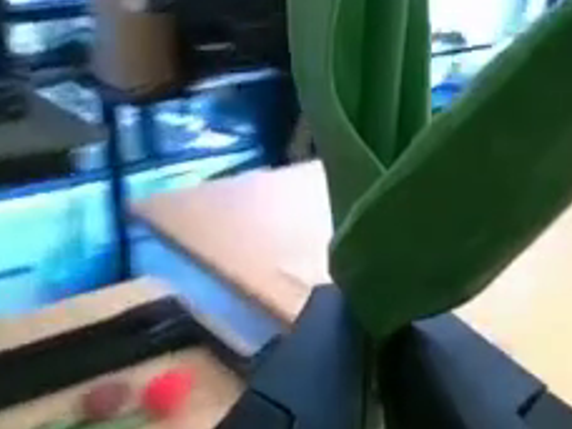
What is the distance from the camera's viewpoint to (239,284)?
995mm

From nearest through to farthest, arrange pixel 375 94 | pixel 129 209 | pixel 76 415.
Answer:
1. pixel 375 94
2. pixel 76 415
3. pixel 129 209

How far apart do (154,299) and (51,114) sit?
0.461m

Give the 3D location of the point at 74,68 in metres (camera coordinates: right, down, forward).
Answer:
(-0.715, -0.493, 2.750)

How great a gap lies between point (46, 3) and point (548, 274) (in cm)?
276.6

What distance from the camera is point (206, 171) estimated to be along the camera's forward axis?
3684 millimetres

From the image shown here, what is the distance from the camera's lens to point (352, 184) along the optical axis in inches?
3.96

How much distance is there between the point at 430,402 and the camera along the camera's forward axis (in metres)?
0.078

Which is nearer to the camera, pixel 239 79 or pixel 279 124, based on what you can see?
pixel 239 79

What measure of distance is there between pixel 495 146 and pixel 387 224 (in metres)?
0.014

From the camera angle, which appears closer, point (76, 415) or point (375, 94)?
point (375, 94)

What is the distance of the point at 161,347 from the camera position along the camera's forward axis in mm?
831

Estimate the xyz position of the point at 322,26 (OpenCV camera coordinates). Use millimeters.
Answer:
(4, -23, 97)

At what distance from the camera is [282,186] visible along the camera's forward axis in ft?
4.365

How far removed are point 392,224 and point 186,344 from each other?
0.776 metres

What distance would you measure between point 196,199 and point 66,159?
24.8 cm

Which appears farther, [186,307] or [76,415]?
[186,307]

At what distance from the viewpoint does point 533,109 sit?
0.078m

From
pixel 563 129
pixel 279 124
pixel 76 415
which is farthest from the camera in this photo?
pixel 279 124

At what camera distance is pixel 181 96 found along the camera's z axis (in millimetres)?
2544

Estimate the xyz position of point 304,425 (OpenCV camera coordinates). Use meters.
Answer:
(0.002, 0.018, 0.069)

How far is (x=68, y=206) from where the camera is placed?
3549 mm
